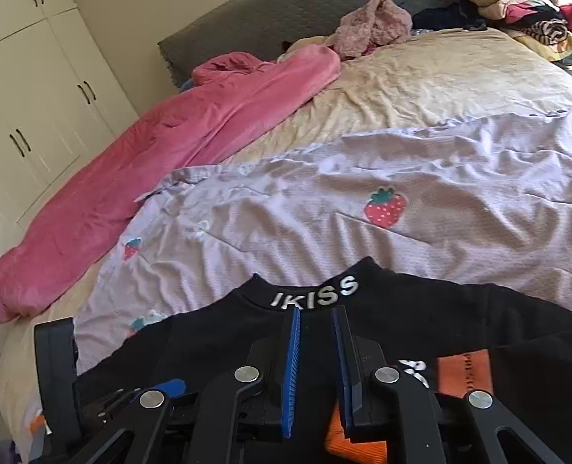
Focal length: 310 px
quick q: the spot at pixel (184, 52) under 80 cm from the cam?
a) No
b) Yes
a
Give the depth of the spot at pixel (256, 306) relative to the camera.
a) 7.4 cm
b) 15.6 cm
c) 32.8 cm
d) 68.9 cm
c
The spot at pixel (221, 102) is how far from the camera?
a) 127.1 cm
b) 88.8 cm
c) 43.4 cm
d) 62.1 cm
b
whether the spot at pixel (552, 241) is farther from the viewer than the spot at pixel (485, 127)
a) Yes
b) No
b
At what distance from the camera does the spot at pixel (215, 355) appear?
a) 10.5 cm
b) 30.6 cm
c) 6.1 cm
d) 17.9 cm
b
